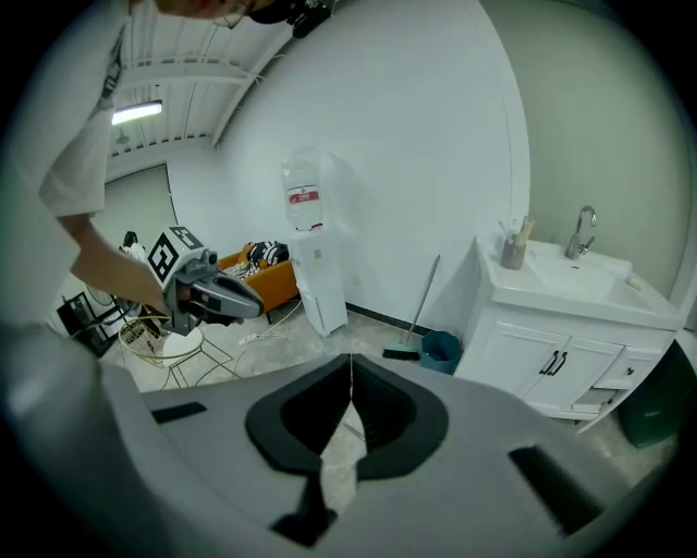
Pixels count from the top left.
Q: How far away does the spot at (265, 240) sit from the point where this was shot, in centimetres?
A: From the viewpoint of this photo, the spot at (265, 240) is 233.0 cm away.
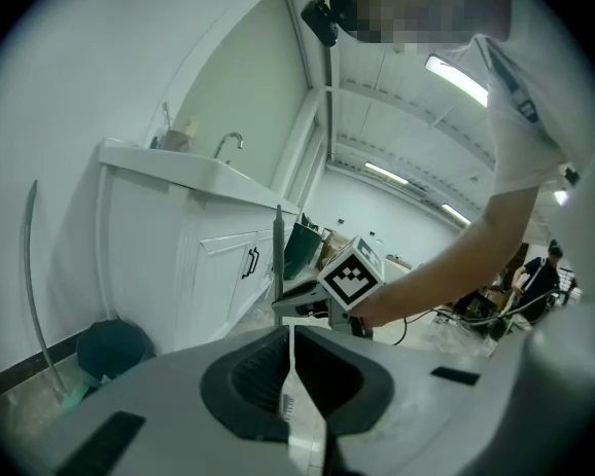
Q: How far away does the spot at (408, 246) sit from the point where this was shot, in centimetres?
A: From the viewpoint of this photo, the spot at (408, 246) is 468.1 cm away.
